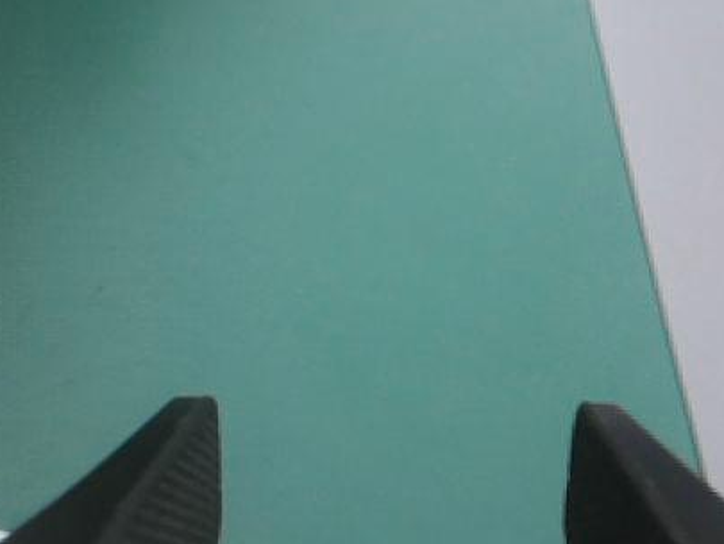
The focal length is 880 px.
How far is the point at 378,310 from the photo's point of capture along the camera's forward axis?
51.2 cm

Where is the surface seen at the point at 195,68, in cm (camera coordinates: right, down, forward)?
(-10.8, -13.2, 57.3)

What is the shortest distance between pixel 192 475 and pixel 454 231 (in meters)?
0.46

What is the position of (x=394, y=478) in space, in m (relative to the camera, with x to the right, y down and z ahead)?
(0.017, 0.107, 0.463)

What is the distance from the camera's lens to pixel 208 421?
115 mm

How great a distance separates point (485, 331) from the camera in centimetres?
52.1

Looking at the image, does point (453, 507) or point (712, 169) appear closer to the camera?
point (453, 507)

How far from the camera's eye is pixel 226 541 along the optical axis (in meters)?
0.43

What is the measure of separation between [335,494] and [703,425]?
22.9 centimetres

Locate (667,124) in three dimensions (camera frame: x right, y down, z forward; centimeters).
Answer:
(22.8, -11.0, 65.2)

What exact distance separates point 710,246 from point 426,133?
0.685 feet

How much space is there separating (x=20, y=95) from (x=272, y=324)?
0.683 feet

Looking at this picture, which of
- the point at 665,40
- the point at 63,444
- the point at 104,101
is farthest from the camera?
the point at 665,40

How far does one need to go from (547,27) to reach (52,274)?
1.350 feet

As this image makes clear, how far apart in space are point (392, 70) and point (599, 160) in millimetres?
159

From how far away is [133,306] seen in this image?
1.573 ft

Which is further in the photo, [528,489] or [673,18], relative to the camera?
[673,18]

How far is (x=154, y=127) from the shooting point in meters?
0.54

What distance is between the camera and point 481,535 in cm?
45.8

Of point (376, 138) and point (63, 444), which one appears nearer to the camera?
point (63, 444)

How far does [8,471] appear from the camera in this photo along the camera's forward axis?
424 millimetres

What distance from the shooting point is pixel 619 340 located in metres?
0.54

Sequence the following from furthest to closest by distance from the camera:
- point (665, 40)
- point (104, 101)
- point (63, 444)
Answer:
point (665, 40)
point (104, 101)
point (63, 444)
